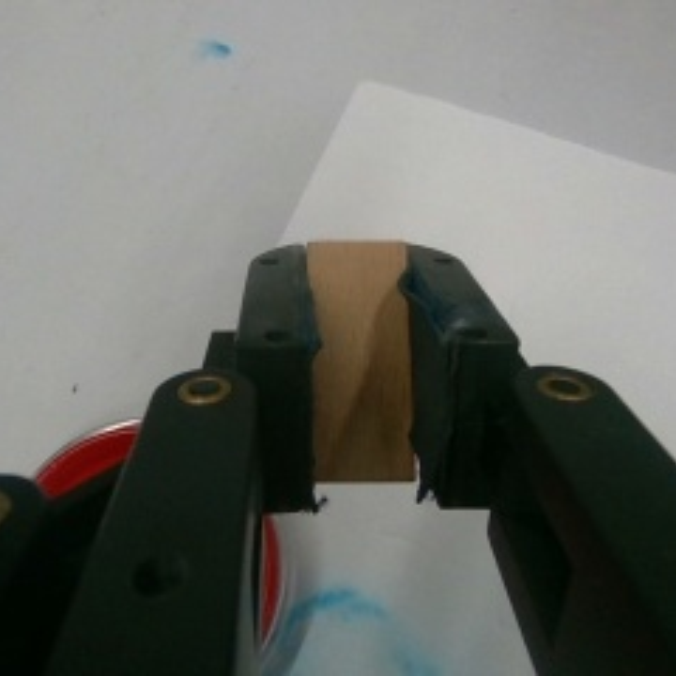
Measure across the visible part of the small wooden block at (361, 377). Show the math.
Actual size ≈ 3.9 cm
Edges: (358, 242), (364, 479)
Size in the image = √((364 - 358)² + (479 - 242)²) = 237 px
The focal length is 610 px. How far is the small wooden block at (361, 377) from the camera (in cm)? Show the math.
Depth = focal length · actual size / size in the image = 610 · 3.9 / 237 = 10.0 cm
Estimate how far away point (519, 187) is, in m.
0.19
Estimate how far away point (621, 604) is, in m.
0.05
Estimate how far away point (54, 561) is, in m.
0.06
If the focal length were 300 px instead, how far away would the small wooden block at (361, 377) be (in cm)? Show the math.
Depth = focal length · actual size / size in the image = 300 · 3.9 / 237 = 4.9 cm
